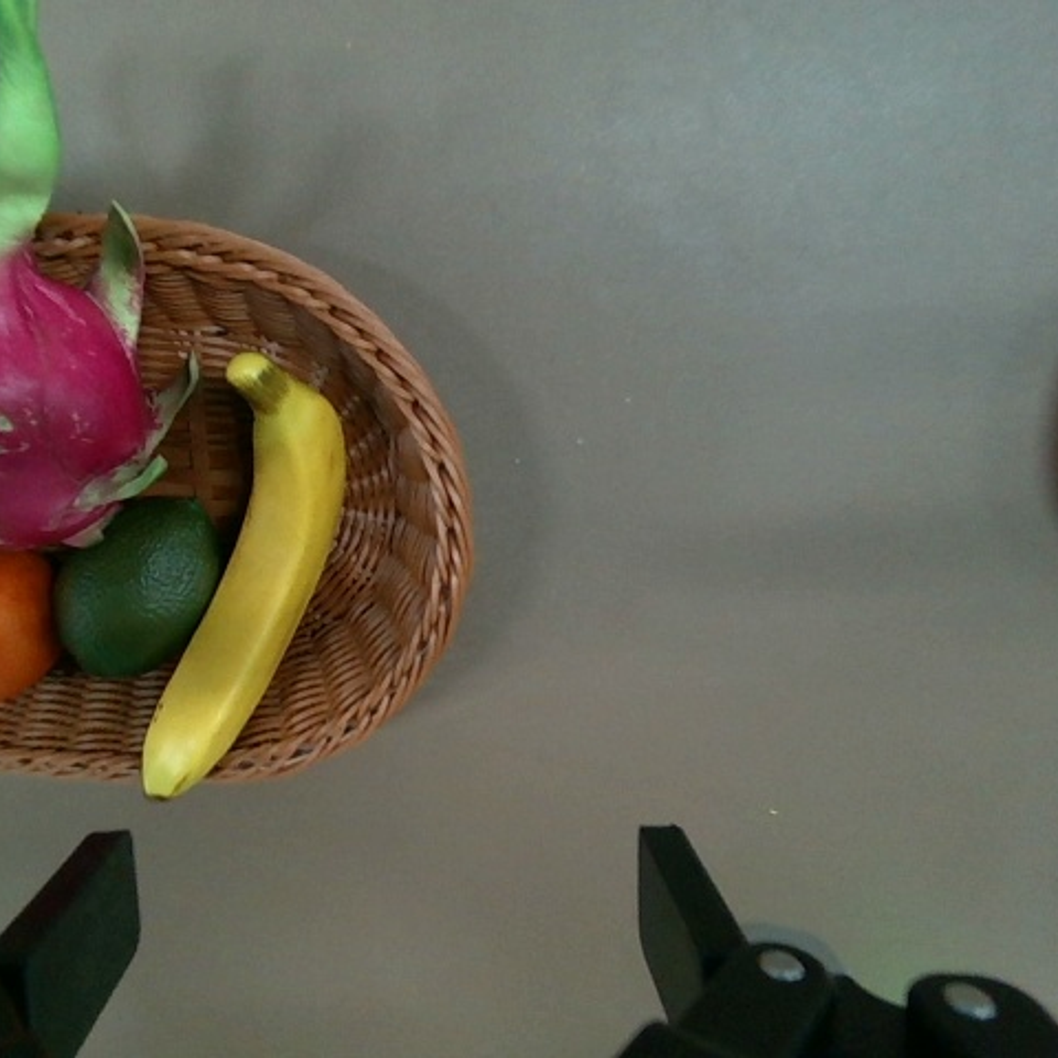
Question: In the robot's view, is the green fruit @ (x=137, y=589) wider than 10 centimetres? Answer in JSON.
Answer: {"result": false}

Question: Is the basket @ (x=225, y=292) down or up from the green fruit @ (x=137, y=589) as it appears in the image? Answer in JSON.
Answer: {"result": "up"}

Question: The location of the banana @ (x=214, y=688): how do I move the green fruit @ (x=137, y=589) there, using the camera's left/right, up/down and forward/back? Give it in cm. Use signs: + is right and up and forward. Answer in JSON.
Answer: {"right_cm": 3.2, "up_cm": -4.3, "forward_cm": 0.3}

